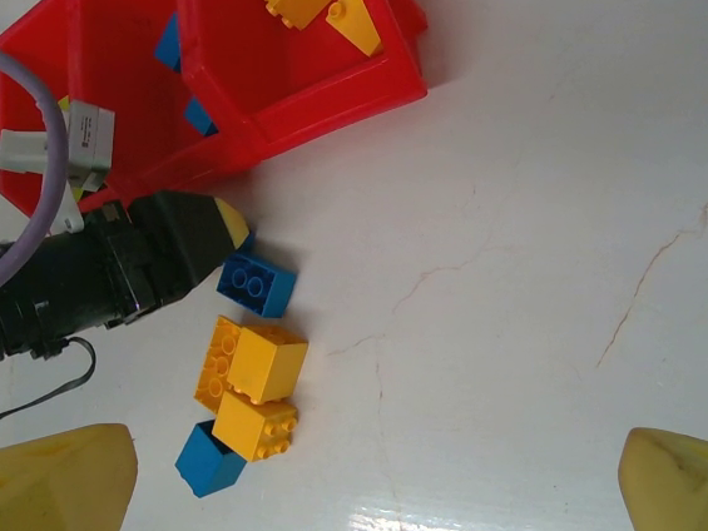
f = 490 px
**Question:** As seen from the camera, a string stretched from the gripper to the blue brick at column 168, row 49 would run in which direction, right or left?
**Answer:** left

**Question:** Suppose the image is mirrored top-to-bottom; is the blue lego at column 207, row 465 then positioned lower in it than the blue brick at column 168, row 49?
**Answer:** no

